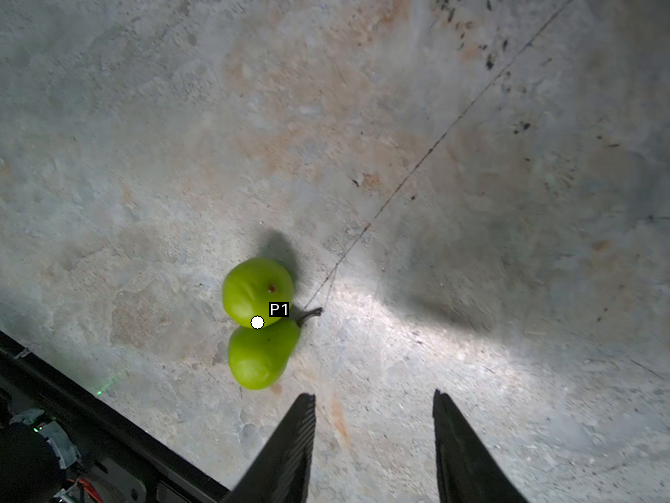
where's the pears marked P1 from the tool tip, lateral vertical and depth Left by 5.0 cm, up by 0.2 cm and forward by 3.9 cm
